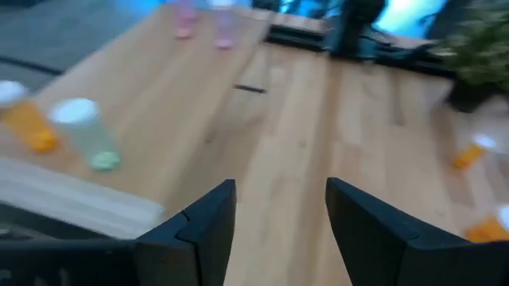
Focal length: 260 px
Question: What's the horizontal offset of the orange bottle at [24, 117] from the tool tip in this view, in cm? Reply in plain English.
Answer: Laterally, the orange bottle at [24, 117] lies away from the gripper tips by 19.6cm to the left.

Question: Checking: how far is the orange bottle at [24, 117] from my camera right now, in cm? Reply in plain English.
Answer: The image puts the orange bottle at [24, 117] at a depth of 20.3cm.

